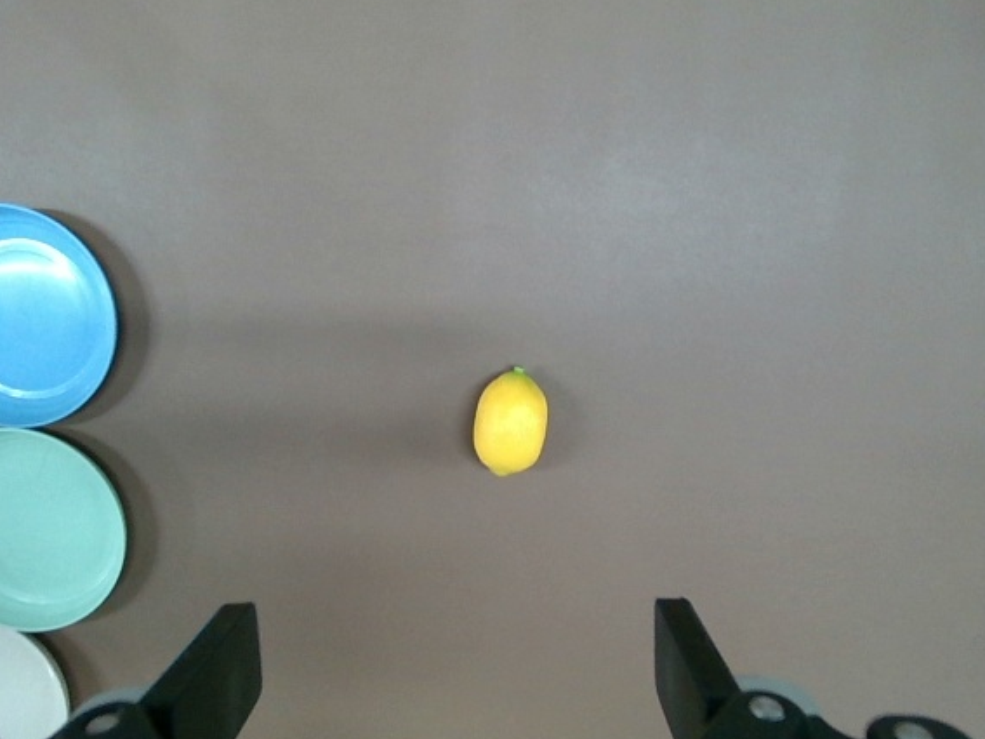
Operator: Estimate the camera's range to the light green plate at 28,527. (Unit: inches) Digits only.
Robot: 25.1
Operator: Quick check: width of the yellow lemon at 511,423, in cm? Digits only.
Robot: 6.2
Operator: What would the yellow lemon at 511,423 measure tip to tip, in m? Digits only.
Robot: 0.091
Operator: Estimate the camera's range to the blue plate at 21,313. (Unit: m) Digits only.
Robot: 0.601
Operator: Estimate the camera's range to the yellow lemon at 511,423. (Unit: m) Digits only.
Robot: 0.539
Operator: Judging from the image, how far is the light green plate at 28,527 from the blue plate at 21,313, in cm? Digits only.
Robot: 20.6
